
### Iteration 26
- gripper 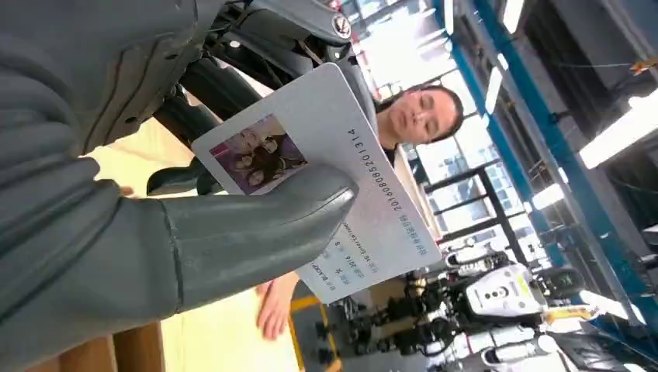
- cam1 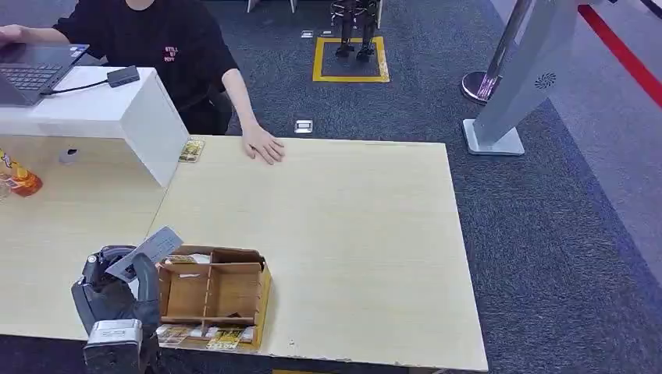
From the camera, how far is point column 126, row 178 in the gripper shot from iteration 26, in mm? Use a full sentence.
Looking through the camera, point column 126, row 178 in the gripper shot from iteration 26 is about 458 mm away.
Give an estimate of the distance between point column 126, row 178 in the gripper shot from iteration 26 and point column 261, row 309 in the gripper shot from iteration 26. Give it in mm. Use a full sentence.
The vector from point column 126, row 178 in the gripper shot from iteration 26 to point column 261, row 309 in the gripper shot from iteration 26 has a length of 354 mm.

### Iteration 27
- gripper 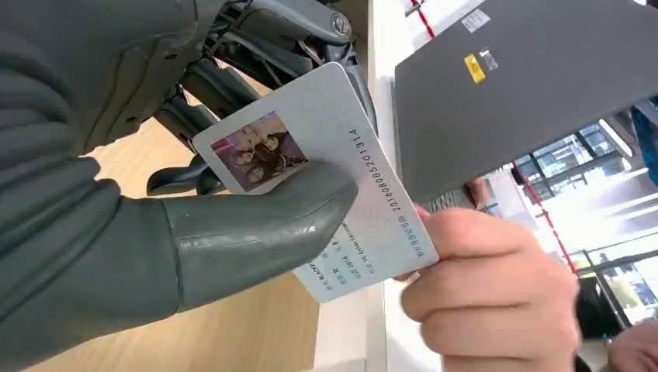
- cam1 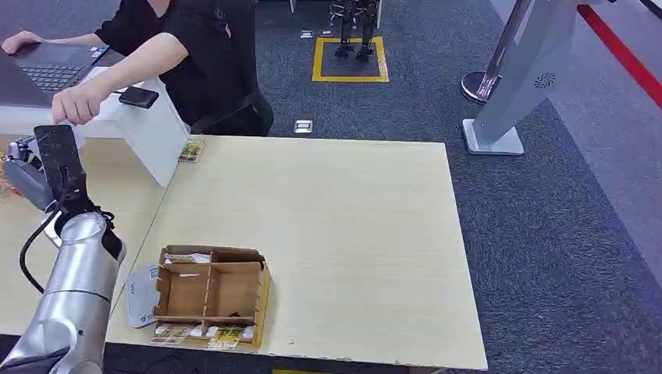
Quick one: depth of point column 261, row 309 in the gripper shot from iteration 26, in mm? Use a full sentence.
Point column 261, row 309 in the gripper shot from iteration 26 appears at a camera distance of 663 mm.
